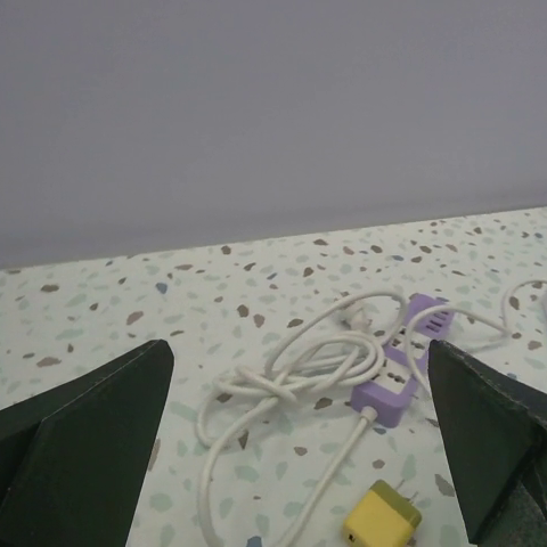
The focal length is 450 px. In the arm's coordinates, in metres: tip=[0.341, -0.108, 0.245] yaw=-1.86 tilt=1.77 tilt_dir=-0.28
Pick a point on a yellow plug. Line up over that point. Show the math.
Yellow plug: pixel (385, 519)
Spot straight below the gripper: below the picture
Offset right in the picture ≈ 0.067 m
Offset up in the picture ≈ 0.040 m
Picture right, in the arm's axes = (cos(yaw), sin(yaw)) = (cos(-1.86), sin(-1.86)) = (-0.285, -0.958)
Picture up, in the arm's axes = (-sin(yaw), cos(yaw)) = (0.958, -0.285)
Move = offset right · picture right + offset up · picture up = 0.067 · (-0.285, -0.958) + 0.040 · (0.958, -0.285) = (0.019, -0.076) m
New position = tip + move = (0.341, -0.108) + (0.019, -0.076) = (0.360, -0.184) m
Distance to move = √(0.019² + (-0.076)²) = 0.078 m
Lined up to begin with (within 0.02 m)? 0.078 ≥ 0.02, so no
